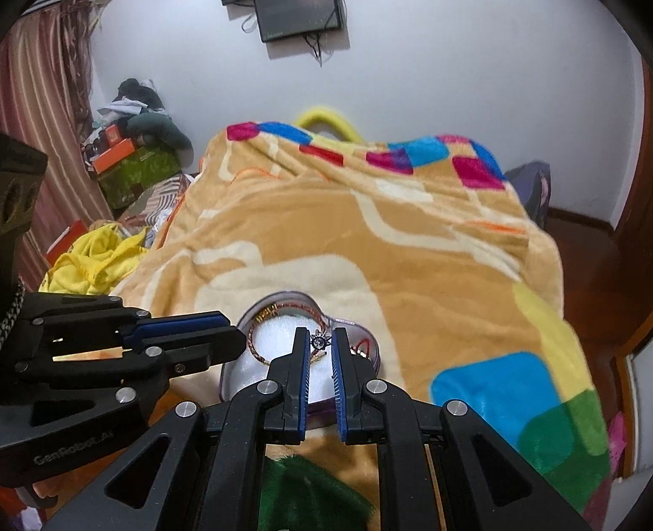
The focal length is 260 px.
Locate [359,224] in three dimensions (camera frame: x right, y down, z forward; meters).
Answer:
(0.034, -0.042, 0.269)

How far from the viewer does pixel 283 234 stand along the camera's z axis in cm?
26.8

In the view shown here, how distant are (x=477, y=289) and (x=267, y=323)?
0.184 meters

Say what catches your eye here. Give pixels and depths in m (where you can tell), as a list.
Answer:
- box [349,324]
- bed [408,245]: 0.250 m

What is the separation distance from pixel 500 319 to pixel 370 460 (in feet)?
0.483

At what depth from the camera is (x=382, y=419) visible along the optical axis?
0.224 ft

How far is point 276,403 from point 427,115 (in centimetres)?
137.2

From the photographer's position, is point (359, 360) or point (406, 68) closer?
point (359, 360)

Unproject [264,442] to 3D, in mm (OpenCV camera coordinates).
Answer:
(-18, 51, 62)

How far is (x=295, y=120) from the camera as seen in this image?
4.096 feet

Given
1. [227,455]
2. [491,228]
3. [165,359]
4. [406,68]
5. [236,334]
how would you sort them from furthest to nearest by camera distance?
[406,68], [491,228], [236,334], [165,359], [227,455]

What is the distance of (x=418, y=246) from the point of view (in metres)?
0.251

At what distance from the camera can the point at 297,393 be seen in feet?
0.251

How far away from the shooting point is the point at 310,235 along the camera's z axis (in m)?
0.264

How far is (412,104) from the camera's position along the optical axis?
1.054 m

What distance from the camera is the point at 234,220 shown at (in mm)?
306

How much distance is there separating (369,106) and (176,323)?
1.331 m
